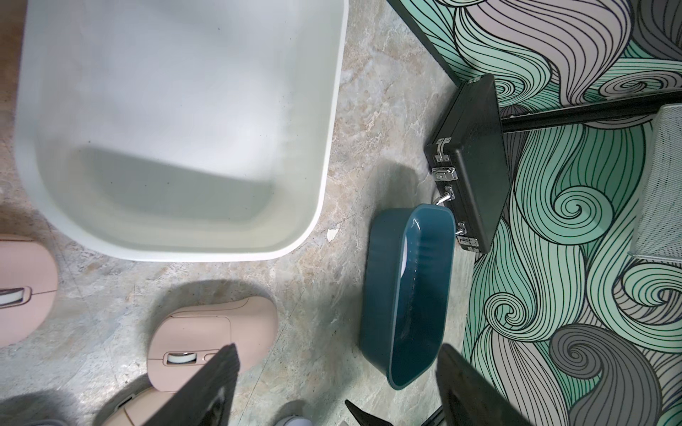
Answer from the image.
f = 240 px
what depth is the spot at (100, 367) at 16.8 centimeters.
Compute the depth of the spot at (134, 315) in camera coordinates. Depth: 17.9 centimeters.
Depth of the spot at (574, 199) from the viewer? 58.8 centimeters.
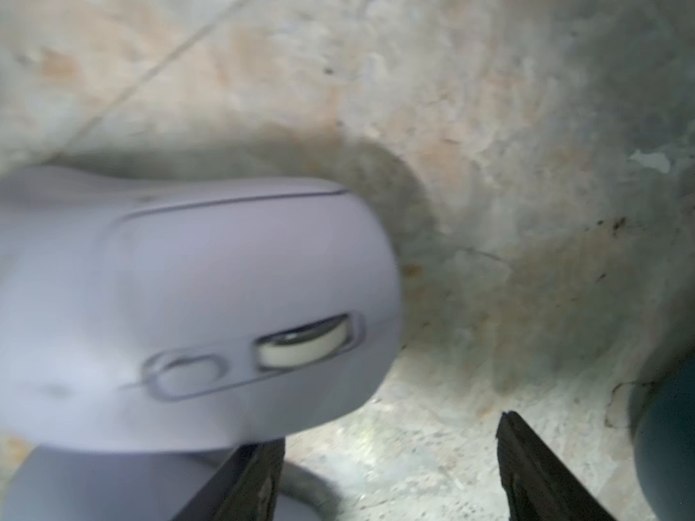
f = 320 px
what depth is the spot at (510, 196) at 8.1 centimeters.
Compute the depth of the spot at (342, 436) in camera coordinates. Depth: 11.5 centimeters.
Depth of the spot at (493, 44) from the viewer? 6.9 centimeters.
